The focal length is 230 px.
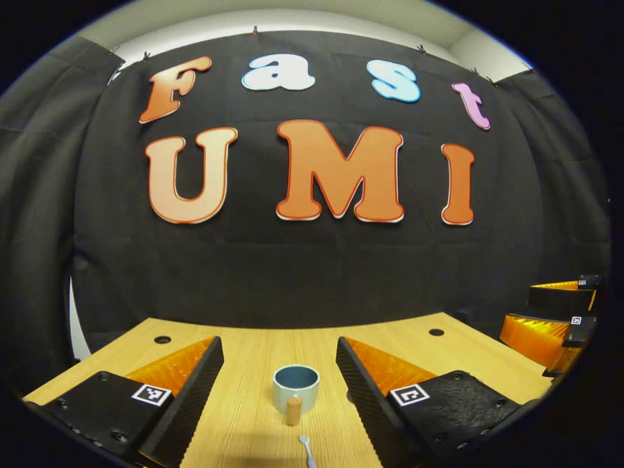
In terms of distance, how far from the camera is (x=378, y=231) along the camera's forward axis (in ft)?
2.159

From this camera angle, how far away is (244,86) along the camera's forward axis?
55.9cm

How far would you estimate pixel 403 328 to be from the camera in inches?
24.87

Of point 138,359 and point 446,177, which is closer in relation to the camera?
point 138,359

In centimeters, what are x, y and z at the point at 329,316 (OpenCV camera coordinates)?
(6.4, 30.5, 68.0)

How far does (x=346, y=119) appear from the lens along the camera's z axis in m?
0.604

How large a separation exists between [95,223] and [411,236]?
112.2 cm

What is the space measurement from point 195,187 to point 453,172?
83.9 cm

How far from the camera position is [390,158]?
0.622 metres

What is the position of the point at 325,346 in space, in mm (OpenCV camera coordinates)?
(48, 346, 535)

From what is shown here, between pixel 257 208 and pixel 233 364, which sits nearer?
pixel 233 364

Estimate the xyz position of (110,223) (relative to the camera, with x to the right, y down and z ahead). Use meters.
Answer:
(-0.705, -0.053, 0.546)

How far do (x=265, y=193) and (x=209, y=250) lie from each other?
0.836ft

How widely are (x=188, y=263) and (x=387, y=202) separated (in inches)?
25.24

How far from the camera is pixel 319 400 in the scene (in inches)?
12.02

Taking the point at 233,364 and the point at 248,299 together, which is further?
the point at 248,299

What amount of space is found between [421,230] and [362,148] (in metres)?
0.341

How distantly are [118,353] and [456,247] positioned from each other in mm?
1104

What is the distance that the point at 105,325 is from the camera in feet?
1.870

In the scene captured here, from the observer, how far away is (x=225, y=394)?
29.5 cm

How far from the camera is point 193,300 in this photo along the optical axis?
24.51 inches
